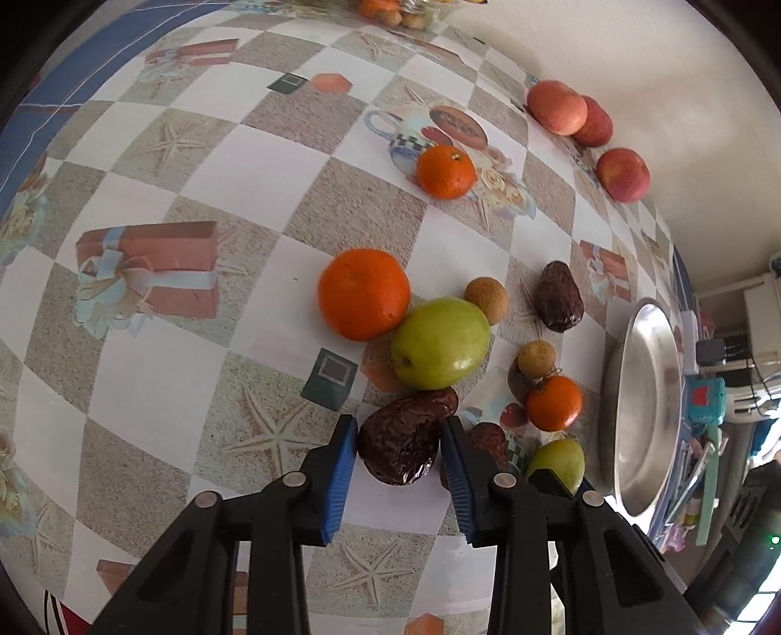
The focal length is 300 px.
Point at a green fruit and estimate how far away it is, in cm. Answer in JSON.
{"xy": [440, 342], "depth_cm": 11.9}
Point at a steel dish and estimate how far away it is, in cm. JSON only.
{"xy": [641, 389], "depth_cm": 25.5}
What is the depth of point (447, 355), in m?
0.120
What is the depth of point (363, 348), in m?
0.142
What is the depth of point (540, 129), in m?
0.238
